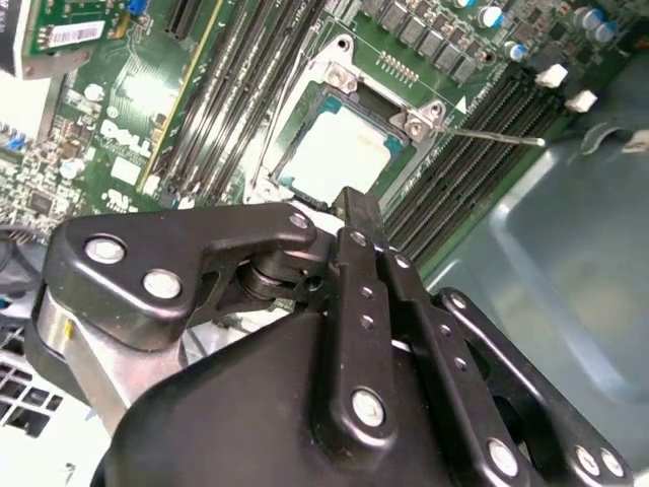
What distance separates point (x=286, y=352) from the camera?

74 mm

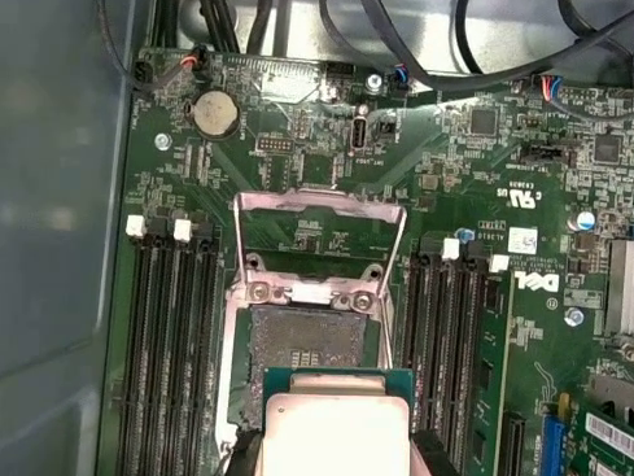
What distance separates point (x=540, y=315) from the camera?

237 mm

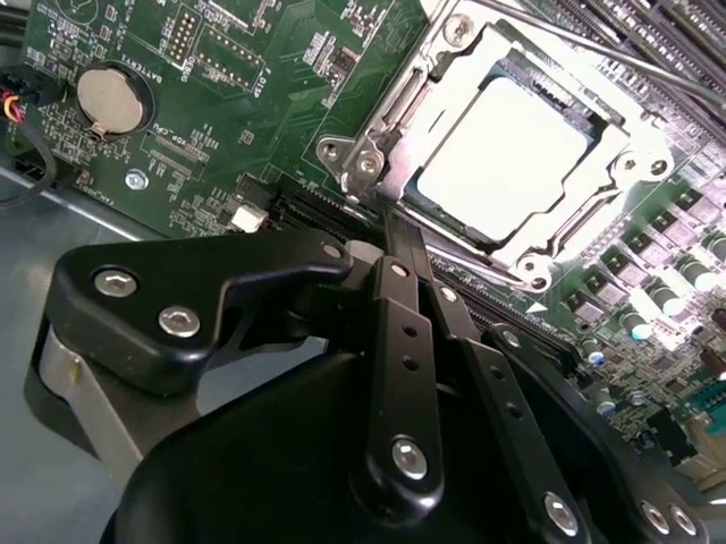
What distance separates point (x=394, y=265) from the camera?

121 mm

